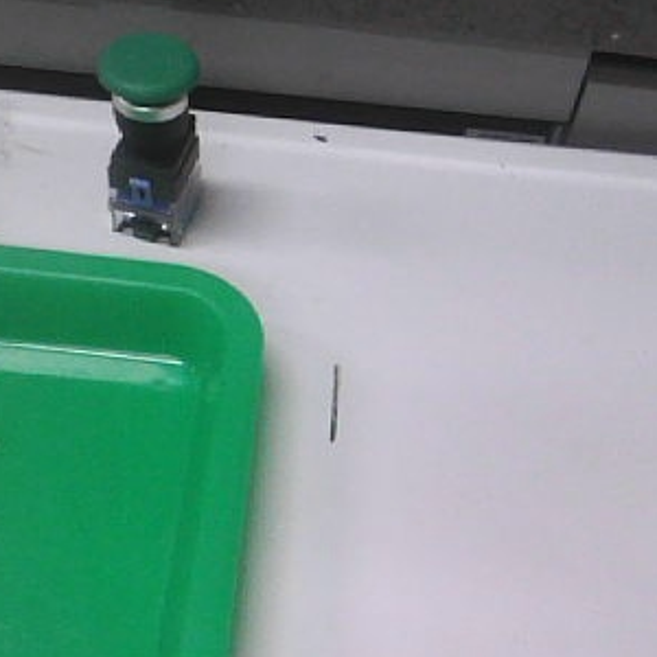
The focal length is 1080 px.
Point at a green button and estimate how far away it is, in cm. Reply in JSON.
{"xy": [147, 68], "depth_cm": 40.5}
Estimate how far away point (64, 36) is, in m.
0.488
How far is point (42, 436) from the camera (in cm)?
39.2
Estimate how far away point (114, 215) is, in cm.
45.3
